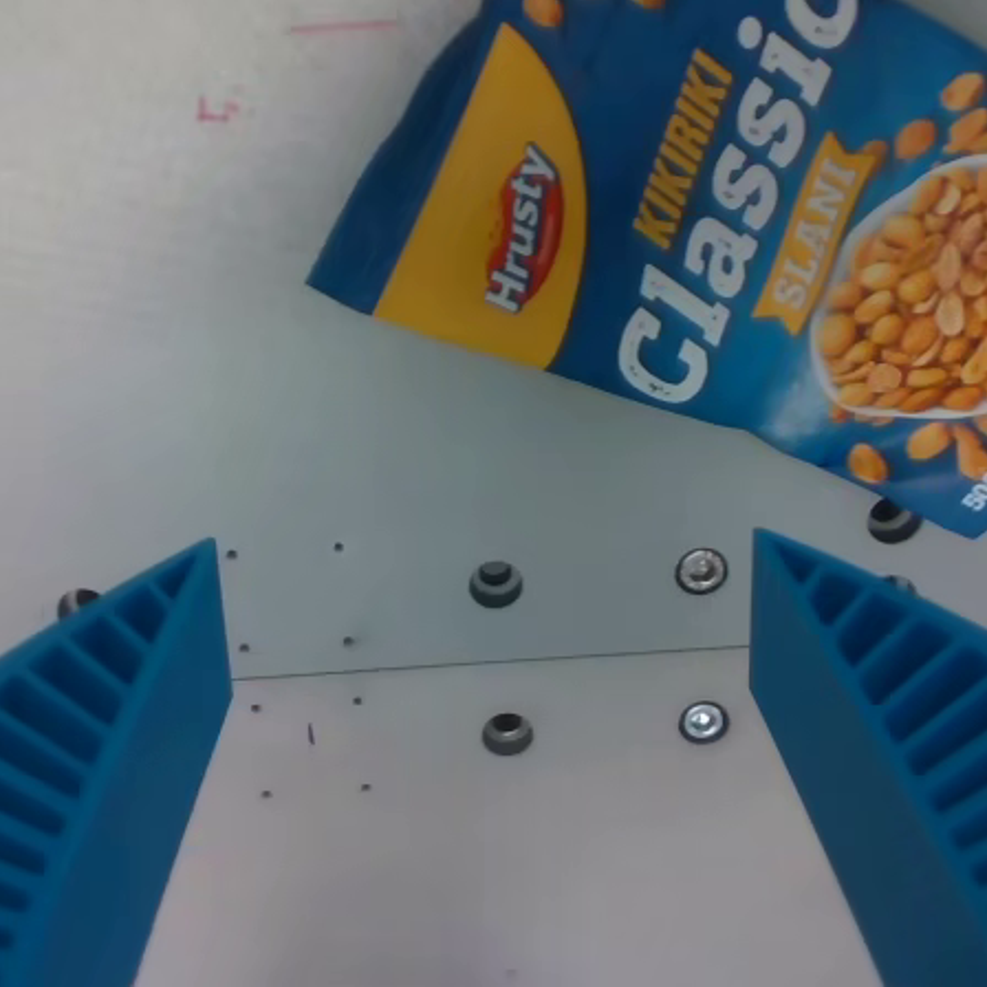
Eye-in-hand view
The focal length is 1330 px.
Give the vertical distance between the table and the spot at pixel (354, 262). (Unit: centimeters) ~3.5cm
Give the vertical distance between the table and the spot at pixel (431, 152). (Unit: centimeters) ~3.3cm
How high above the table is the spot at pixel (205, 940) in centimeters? ~0.0cm
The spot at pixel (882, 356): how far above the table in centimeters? ~3.0cm
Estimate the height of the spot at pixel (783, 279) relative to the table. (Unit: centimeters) ~3.4cm
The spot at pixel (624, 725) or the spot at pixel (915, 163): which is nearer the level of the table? the spot at pixel (624, 725)
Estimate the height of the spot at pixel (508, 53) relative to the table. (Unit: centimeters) ~3.3cm
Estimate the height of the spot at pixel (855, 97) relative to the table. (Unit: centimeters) ~4.0cm
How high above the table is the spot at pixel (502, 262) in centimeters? ~3.4cm
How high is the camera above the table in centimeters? ~40.3cm
